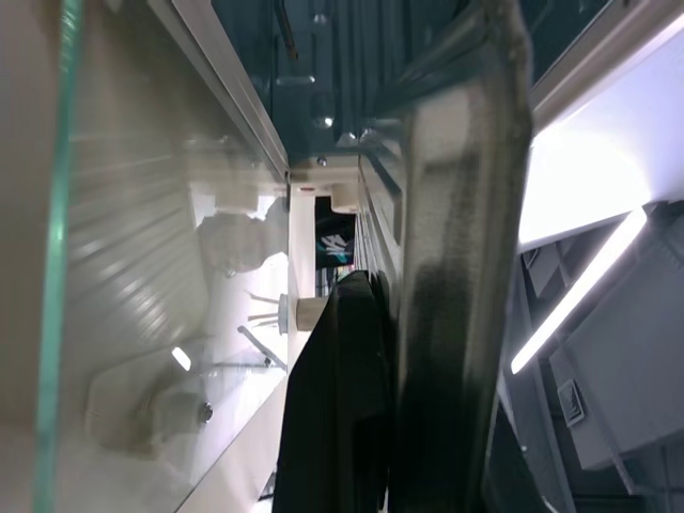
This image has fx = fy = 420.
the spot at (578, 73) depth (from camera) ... 8.9 inches
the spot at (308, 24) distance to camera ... 14.7 inches
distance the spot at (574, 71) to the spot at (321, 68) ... 8.7 inches
